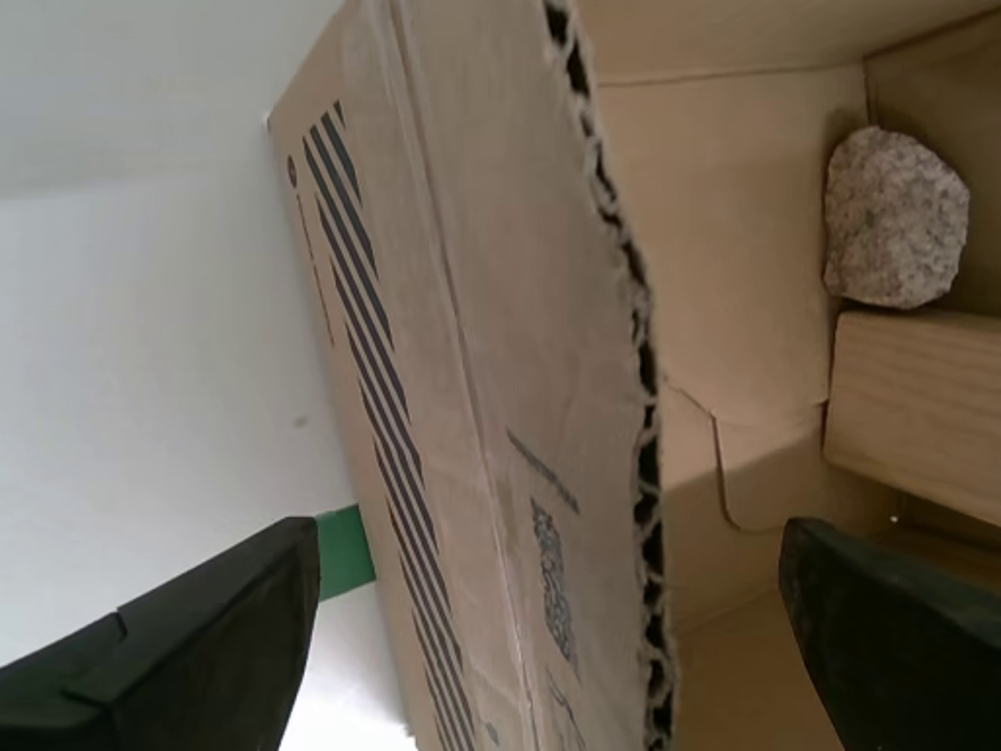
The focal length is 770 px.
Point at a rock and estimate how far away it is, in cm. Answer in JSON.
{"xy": [896, 203], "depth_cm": 26.7}
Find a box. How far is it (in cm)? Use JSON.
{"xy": [619, 720], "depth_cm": 6.6}
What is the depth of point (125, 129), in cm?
19.8
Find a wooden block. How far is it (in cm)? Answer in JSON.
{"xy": [957, 408], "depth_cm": 25.1}
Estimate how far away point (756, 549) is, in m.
0.29
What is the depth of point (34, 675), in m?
0.06
